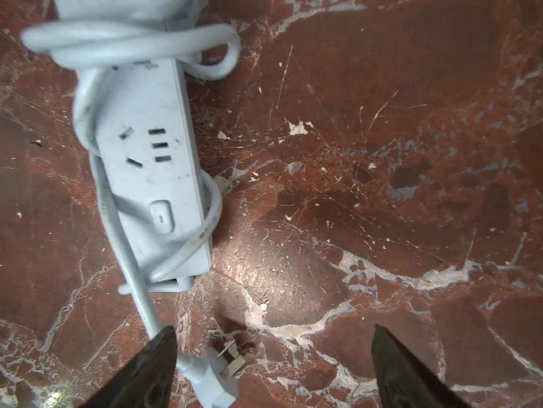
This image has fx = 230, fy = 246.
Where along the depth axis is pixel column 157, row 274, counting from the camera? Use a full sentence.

The z-distance from the camera to pixel column 157, row 274 is 130 millimetres.

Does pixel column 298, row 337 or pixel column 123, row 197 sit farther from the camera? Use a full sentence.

In terms of distance to the camera, between pixel column 298, row 337 and pixel column 123, row 197 the larger belongs to pixel column 298, row 337.

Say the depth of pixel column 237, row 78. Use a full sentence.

Pixel column 237, row 78 has a depth from the camera of 147 millimetres.

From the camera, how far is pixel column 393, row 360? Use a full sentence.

Pixel column 393, row 360 has a depth from the camera of 78 millimetres.

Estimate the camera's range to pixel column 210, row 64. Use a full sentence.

The camera sees pixel column 210, row 64 at a depth of 147 millimetres.

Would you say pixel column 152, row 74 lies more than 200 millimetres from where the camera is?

no

